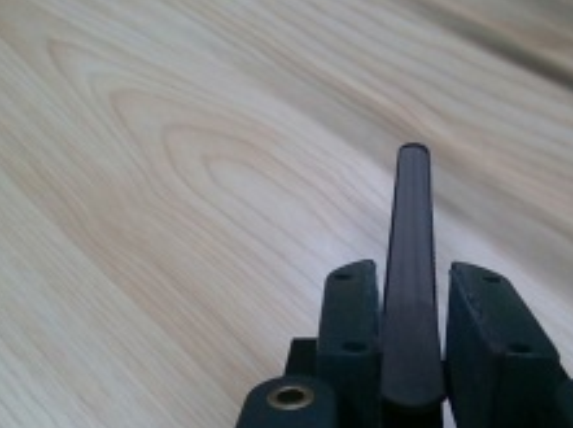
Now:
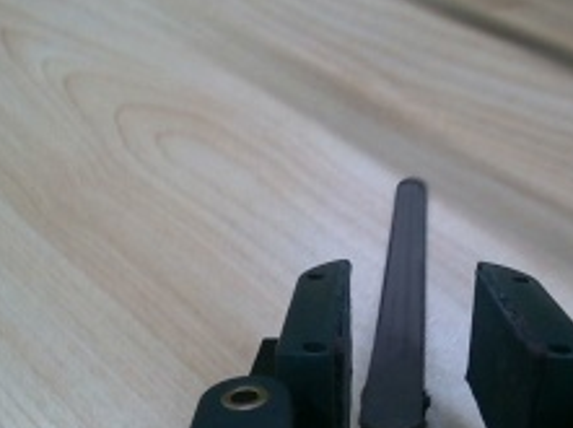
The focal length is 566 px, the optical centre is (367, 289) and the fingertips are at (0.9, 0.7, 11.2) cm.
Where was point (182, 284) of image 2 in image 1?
[231, 315]
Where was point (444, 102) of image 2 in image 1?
[495, 142]
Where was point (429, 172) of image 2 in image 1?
[480, 214]
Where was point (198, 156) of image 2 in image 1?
[247, 184]
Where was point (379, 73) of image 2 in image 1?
[430, 109]
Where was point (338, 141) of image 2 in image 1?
[386, 175]
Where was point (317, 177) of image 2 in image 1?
[366, 212]
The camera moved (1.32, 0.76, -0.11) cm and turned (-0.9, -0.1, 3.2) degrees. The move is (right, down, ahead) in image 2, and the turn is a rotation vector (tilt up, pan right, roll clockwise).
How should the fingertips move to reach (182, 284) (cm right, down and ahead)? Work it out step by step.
Match in image 1: (231, 315)
Lens distortion: small
Without the rotation = (231, 315) rotated by (0.9, 0.1, -3.2) degrees = (234, 314)
Shift in x = 234 - 182 = 52 px
Pixels from centre = 234 - 367 = -133 px
Depth = (focal length × move right - pixels from centre × move ahead) / shift = (566 × 1.32 - (-133) × (-0.11)) / 52 = (747.12 - 14.63) / 52 = 732.49 / 52 = 14.1 cm
Right of the camera = (x - centre x) × depth / focal length = (182 - 367) × 14.1 / 566 = -4.6 cm
Down from the camera = (y - centre y) × depth / focal length = (284 - 289) × 14.1 / 566 = -0.1 cm
From the fingertips = (right, down, depth) - fingertips = (-4.6, -0.1, 14.1) - (0.9, 0.7, 11.2) = (-5.5, -0.8, 2.9) cm
Between the fingers? no
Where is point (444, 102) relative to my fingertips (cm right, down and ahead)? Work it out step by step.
Match in image 1: (495, 142)
Lens distortion: small
Without the rotation = (495, 142) rotated by (0.9, 0.1, -3.2) degrees = (488, 125)
Shift in x = 488 - 444 = 44 px
Pixels from centre = 488 - 367 = 121 px
Depth = (focal length × move right - pixels from centre × move ahead) / shift = (566 × 1.32 - 121 × (-0.11)) / 44 = (747.12 - (-13.31)) / 44 = 760.43 / 44 = 17.3 cm
Right of the camera = (x - centre x) × depth / focal length = (444 - 367) × 17.3 / 566 = 2.4 cm
Down from the camera = (y - centre y) × depth / focal length = (102 - 289) × 17.3 / 566 = -5.7 cm
From the fingertips = (right, down, depth) - fingertips = (2.4, -5.7, 17.3) - (0.9, 0.7, 11.2) = (1.5, -6.4, 6.1) cm
Between the fingers? no
